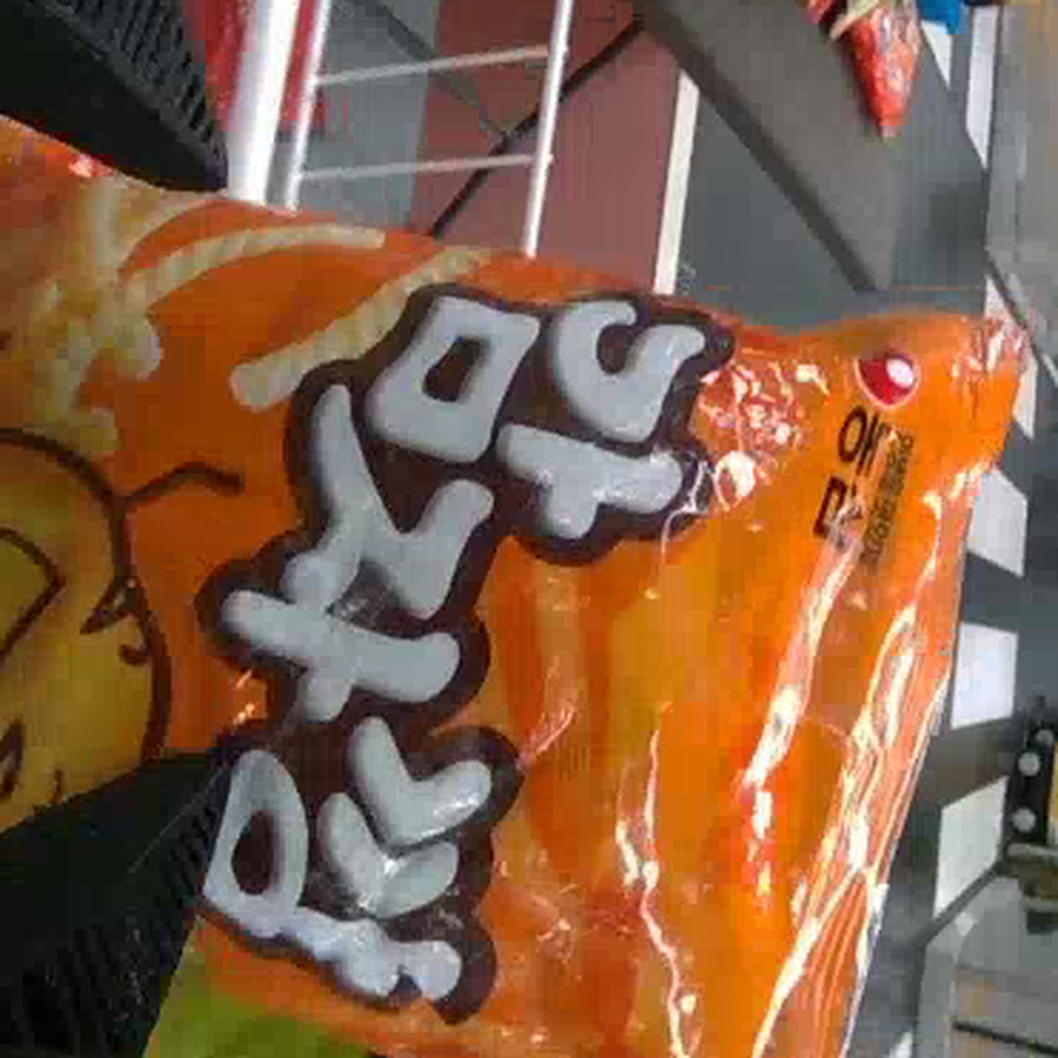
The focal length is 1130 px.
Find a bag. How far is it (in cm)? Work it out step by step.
Position in the image: (663, 645)
Edge pixels: (255, 1011), (440, 246)
Size in pixels = sqrt((440 - 255)^2 + (1011 - 246)^2) = 787 px
Actual size ≈ 13.2 cm
Depth = focal length * actual size / size in pixels = 1130 * 13.2 / 787 = 19.0 cm
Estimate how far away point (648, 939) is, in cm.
16.6
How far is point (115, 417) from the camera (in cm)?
19.3
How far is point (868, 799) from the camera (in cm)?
18.6
